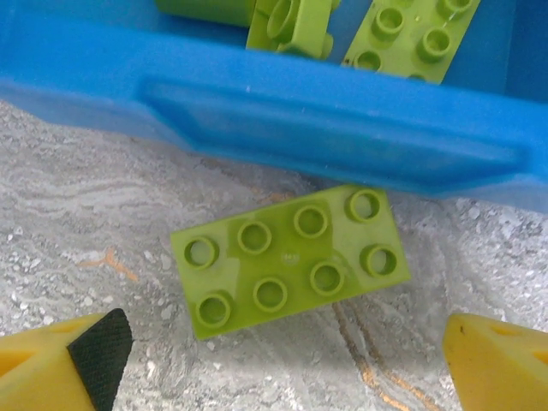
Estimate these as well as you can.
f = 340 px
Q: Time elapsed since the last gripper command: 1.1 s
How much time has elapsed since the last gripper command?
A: The time elapsed since the last gripper command is 1.1 s.
Q: What's the distance to the green eight-stud lego at 287,258 from the camera position? Use meters. Number only.
A: 0.095
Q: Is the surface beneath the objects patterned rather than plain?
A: Yes, it is patterned.
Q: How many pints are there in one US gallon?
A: There are eight US pints in one US gallon.
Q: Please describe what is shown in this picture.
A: A toy building brick lies on a grey, stone-patterned surface between two gripper fingers, beside a container holding more bricks.
